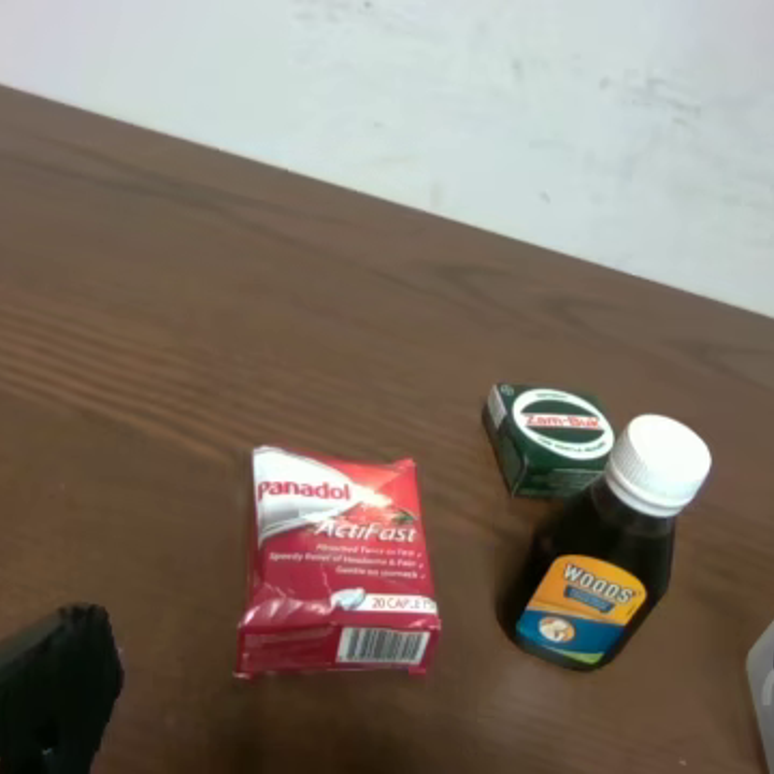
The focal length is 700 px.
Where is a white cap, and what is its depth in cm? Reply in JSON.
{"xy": [663, 459], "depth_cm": 22.3}
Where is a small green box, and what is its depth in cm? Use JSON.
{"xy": [551, 437], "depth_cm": 35.6}
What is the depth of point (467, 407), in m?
0.41
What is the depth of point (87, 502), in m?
0.29
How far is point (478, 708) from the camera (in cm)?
26.0
